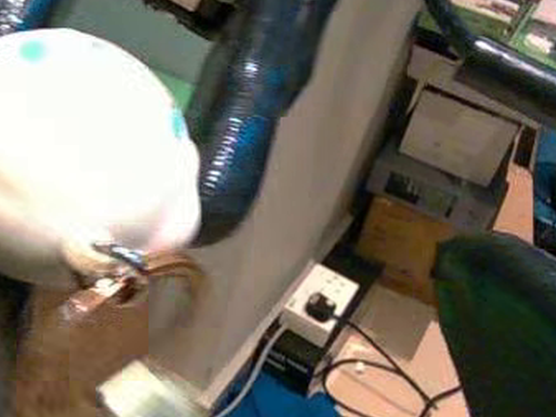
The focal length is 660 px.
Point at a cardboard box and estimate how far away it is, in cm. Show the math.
Pixel: (456, 137)
Opposite edges: (411, 119), (506, 157)
Apparent size = sqrt((506 - 411)**2 + (157 - 119)**2) = 102 px
Physical size ~ 17.0 cm
Distance from the camera = focal length * physical size / apparent size = 660 * 17.0 / 102 = 110.0 cm
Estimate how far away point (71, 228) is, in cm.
7.4
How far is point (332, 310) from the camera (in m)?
1.041
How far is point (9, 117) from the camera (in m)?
0.074
